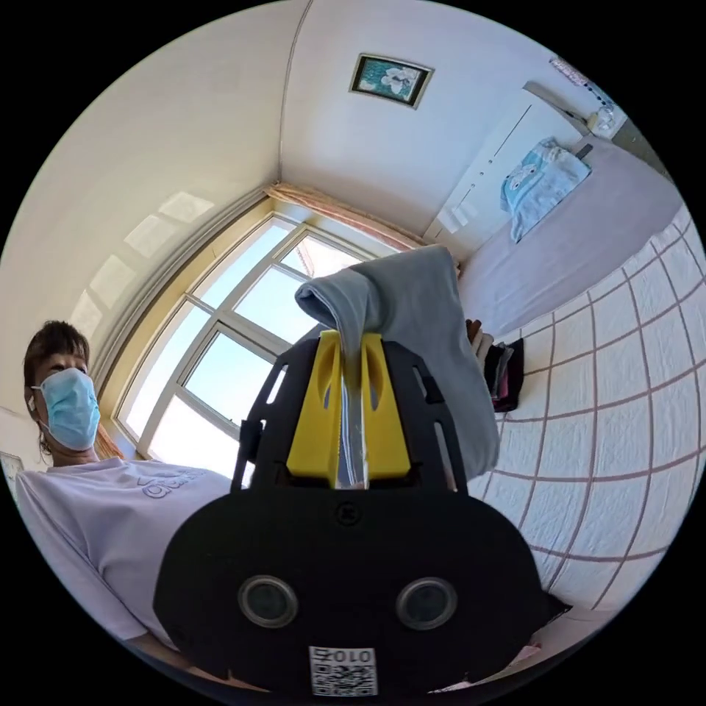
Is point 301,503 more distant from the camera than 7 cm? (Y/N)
N.

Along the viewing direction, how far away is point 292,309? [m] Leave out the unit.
2.306

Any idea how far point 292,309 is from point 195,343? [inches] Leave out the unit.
46.6

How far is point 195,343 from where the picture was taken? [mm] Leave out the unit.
1852

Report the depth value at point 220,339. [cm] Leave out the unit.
199.7

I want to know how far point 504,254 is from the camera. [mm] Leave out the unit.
1419

